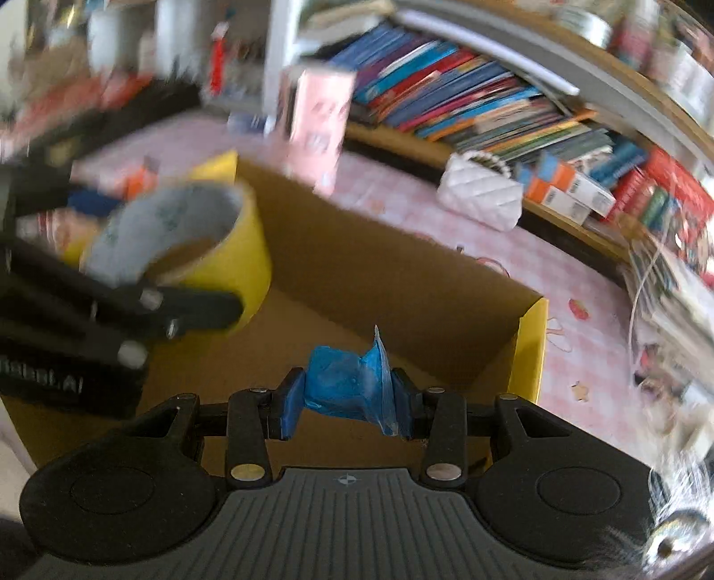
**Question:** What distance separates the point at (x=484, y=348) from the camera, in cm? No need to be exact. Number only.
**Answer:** 21

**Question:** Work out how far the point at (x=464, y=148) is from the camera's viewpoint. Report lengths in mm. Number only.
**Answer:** 521

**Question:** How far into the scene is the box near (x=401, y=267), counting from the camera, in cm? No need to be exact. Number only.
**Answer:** 21

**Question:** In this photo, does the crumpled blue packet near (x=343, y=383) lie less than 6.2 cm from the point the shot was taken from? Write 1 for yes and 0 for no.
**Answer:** 0

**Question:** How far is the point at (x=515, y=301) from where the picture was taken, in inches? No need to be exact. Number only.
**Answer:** 7

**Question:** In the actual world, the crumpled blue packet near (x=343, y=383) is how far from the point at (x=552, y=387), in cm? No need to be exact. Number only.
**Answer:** 26

